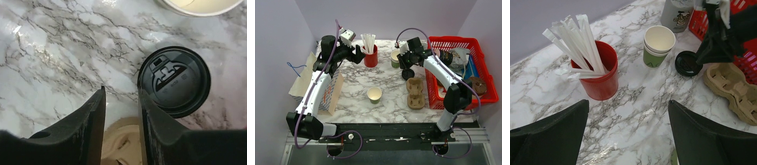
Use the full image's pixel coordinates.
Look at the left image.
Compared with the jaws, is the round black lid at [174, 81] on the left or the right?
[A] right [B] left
[A]
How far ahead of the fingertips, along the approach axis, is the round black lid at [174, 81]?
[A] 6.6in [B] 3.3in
[B]
